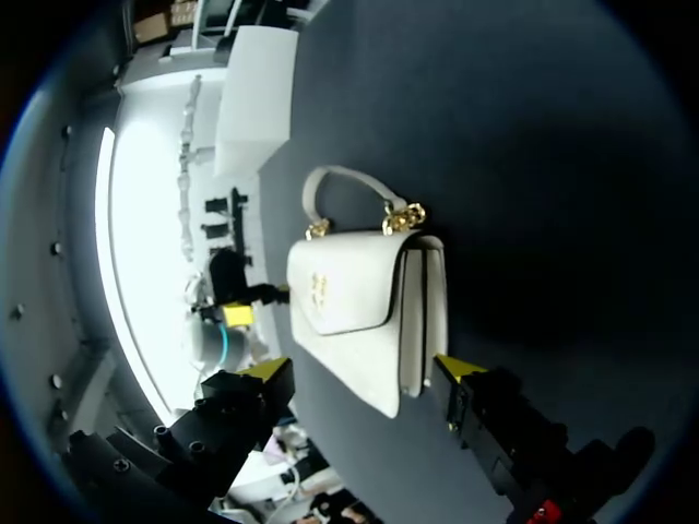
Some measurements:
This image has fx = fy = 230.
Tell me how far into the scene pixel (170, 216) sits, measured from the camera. 55.3 in
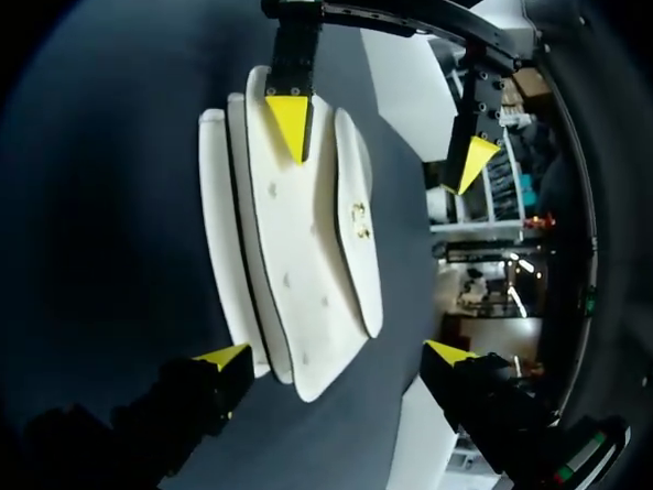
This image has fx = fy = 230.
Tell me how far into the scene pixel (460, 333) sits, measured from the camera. 139.0 in
